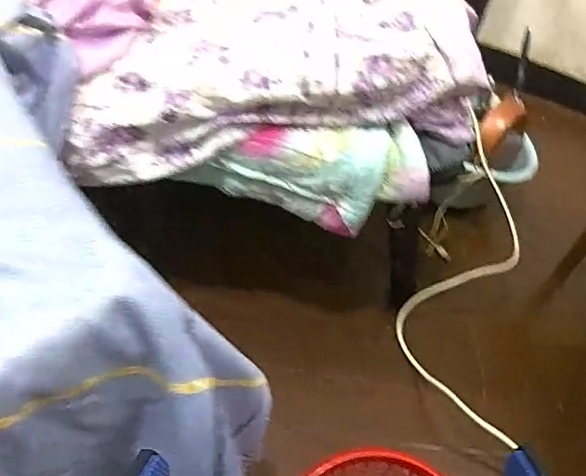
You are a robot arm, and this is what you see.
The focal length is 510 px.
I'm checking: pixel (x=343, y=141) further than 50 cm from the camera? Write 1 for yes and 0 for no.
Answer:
1
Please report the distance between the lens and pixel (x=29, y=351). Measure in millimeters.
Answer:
I'd say 169 mm.
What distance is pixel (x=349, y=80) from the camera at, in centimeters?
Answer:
About 57.3 cm.
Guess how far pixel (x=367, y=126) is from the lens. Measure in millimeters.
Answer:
Its depth is about 622 mm.
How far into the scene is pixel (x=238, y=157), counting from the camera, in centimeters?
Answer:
Around 61.3 cm.
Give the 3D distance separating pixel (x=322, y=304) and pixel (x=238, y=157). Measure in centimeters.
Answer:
Roughly 32.3 cm.
